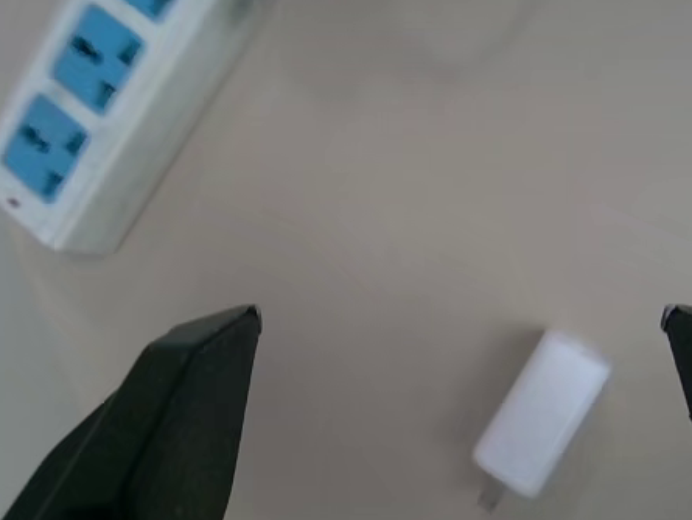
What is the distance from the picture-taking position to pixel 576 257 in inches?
7.89

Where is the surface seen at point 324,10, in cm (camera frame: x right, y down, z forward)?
(-0.8, -9.7, 24.2)

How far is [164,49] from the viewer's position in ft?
0.775

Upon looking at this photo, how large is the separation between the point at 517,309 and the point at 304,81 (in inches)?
4.75

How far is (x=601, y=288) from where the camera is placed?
0.643ft

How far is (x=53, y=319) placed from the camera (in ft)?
0.969

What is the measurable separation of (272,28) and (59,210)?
111mm

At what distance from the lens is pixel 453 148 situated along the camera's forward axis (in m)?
0.220

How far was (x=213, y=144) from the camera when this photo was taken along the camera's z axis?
0.261 metres

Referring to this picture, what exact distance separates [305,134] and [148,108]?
0.060 m

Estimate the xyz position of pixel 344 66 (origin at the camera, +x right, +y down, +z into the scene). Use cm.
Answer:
(0.0, -7.4, 23.8)

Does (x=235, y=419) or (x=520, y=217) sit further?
(x=520, y=217)

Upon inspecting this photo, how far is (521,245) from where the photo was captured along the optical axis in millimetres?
208

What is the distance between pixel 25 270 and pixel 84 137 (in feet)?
0.296

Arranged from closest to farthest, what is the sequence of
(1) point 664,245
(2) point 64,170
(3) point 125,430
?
(3) point 125,430, (1) point 664,245, (2) point 64,170

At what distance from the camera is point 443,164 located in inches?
8.71

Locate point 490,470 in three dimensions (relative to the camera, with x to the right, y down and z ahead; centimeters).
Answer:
(4.3, 6.3, 17.7)

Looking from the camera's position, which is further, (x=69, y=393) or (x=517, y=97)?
(x=69, y=393)

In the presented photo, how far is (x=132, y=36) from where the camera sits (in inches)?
9.41

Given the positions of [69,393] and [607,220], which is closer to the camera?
[607,220]

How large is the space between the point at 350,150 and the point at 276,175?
0.033 metres

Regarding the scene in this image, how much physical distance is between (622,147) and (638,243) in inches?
1.28

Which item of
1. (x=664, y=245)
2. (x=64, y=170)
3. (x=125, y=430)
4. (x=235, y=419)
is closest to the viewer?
(x=125, y=430)
